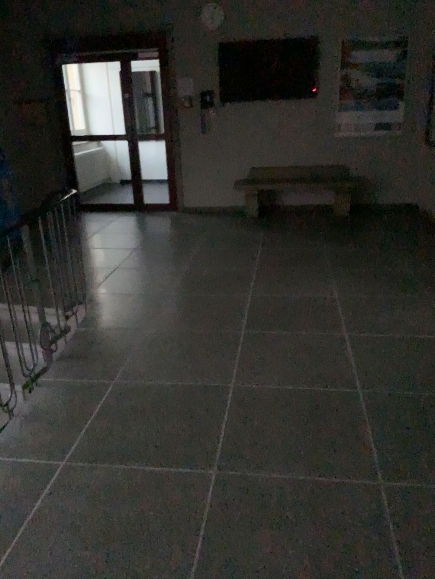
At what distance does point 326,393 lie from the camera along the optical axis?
101 inches

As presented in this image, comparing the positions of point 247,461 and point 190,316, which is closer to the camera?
point 247,461

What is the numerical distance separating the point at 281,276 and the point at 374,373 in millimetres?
1696

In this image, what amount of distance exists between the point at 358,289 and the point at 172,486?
8.04ft

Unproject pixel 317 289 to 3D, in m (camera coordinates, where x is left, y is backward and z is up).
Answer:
(-0.82, -3.96, -0.05)

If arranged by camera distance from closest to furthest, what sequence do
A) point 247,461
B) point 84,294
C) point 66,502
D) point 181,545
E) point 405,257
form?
point 181,545, point 66,502, point 247,461, point 84,294, point 405,257

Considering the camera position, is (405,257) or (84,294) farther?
(405,257)

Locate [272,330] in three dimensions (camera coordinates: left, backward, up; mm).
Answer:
(-378, -3312, -322)

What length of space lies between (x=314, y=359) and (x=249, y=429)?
765 mm

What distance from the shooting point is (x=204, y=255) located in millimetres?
4957

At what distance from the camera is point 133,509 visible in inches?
74.9

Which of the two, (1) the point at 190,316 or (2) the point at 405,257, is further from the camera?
(2) the point at 405,257

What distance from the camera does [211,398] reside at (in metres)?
2.59

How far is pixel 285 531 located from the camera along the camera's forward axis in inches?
69.7

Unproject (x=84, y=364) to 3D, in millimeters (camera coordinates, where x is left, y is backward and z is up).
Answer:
(819, -2994, -501)

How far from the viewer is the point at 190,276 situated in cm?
441

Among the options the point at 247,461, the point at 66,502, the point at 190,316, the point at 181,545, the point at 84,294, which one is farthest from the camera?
the point at 84,294

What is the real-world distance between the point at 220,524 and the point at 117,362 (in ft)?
4.64

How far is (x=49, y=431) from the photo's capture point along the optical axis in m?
2.38

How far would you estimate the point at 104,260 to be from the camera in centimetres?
497

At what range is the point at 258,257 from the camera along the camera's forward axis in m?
4.82

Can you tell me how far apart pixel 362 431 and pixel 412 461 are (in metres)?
0.25

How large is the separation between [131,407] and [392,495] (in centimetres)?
132
